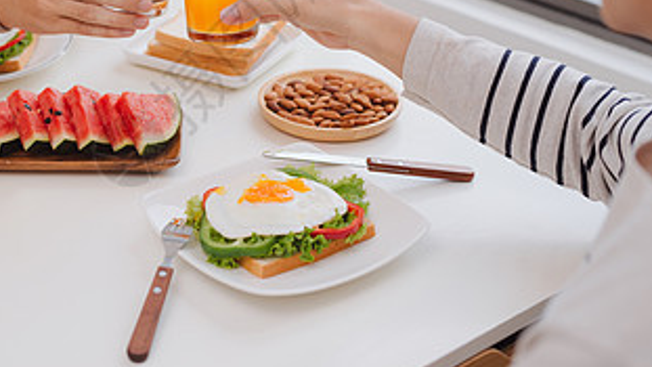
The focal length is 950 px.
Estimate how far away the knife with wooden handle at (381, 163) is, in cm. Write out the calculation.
Edge pixels: (264, 151), (474, 177)
Physical size: about 29.5 cm
Size in pixels = sqrt((474 - 264)^2 + (177 - 151)^2) = 212 px
Distance from the camera = focal length * physical size / size in pixels = 950 * 29.5 / 212 = 132.2 cm
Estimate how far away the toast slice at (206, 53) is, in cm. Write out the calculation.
Edge pixels: (150, 42), (267, 49)
Physical size: about 20.3 cm
Size in pixels = sqrt((267 - 150)^2 + (49 - 42)^2) = 117 px
Distance from the camera = focal length * physical size / size in pixels = 950 * 20.3 / 117 = 164.8 cm
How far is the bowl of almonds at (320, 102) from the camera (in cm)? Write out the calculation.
Edge pixels: (258, 105), (400, 105)
Physical size: about 22.2 cm
Size in pixels = 400 - 258 = 142 px
Distance from the camera = focal length * physical size / size in pixels = 950 * 22.2 / 142 = 148.5 cm
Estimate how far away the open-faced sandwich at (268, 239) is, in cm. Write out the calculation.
Edge pixels: (193, 242), (366, 195)
Physical size: about 21.6 cm
Size in pixels = sqrt((366 - 193)^2 + (242 - 195)^2) = 179 px
Distance from the camera = focal length * physical size / size in pixels = 950 * 21.6 / 179 = 114.6 cm
